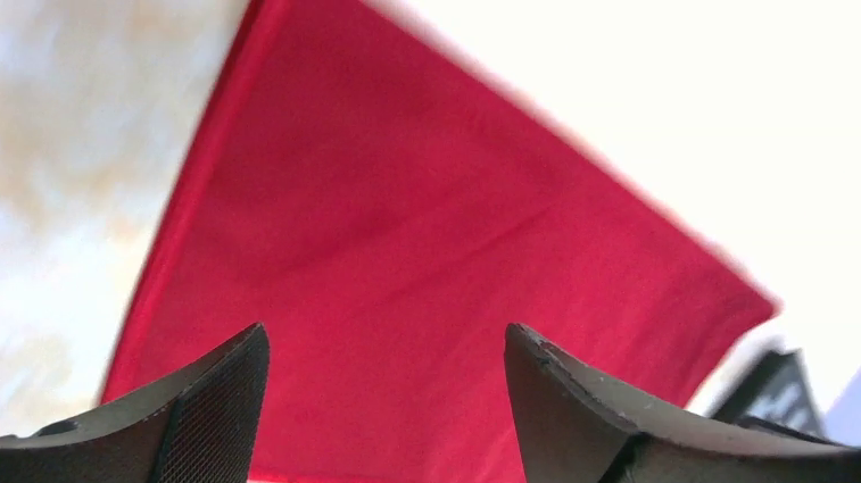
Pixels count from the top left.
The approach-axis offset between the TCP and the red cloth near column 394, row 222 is 9 cm.
